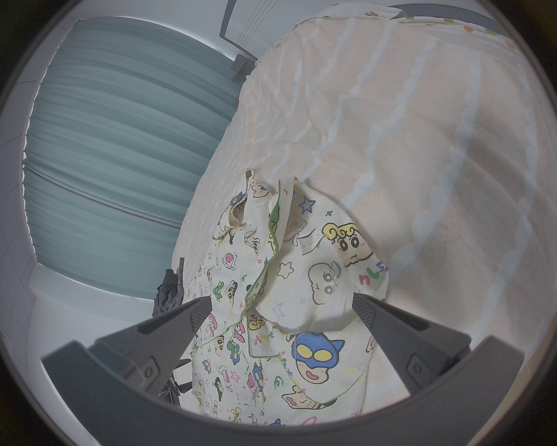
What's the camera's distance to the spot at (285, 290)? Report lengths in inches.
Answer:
6.3 in
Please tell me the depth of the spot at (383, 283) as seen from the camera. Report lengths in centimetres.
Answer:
9.5 cm
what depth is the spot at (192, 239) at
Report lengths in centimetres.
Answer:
70.9 cm
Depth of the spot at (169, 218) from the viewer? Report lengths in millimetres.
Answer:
1438 mm
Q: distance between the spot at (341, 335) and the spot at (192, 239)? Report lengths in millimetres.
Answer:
796 mm
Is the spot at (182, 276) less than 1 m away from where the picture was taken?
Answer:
Yep
